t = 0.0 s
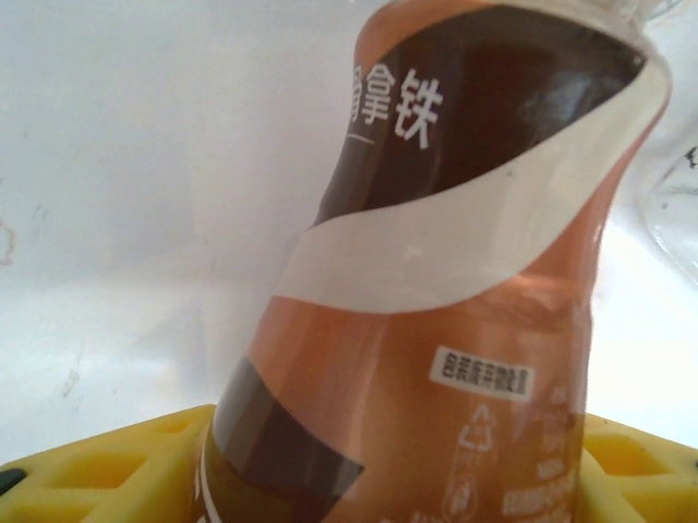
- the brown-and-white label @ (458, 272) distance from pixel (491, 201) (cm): 1.3
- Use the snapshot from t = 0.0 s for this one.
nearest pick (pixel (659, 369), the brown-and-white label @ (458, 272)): brown-and-white label @ (458, 272)
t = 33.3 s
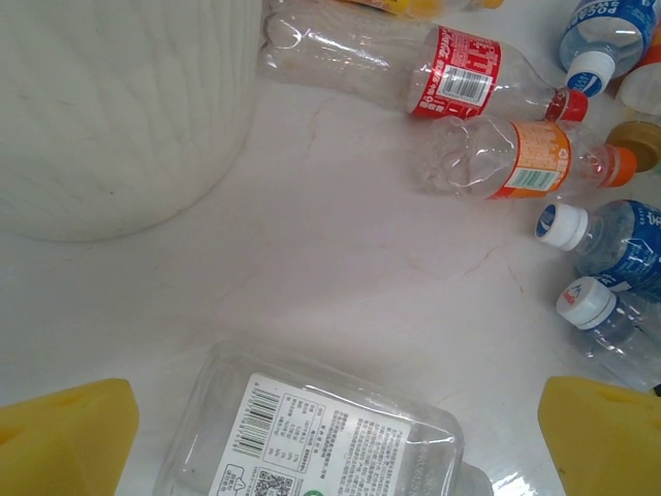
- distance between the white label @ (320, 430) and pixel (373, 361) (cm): 7.2
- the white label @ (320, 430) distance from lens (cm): 19.7
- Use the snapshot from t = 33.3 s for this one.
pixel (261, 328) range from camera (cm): 25.4
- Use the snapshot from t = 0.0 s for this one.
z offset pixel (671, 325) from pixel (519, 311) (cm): 7.5
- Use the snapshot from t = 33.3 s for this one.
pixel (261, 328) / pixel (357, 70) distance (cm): 20.3
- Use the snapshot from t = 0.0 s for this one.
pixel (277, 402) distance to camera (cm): 6.3
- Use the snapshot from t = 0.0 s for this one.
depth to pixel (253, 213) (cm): 14.3
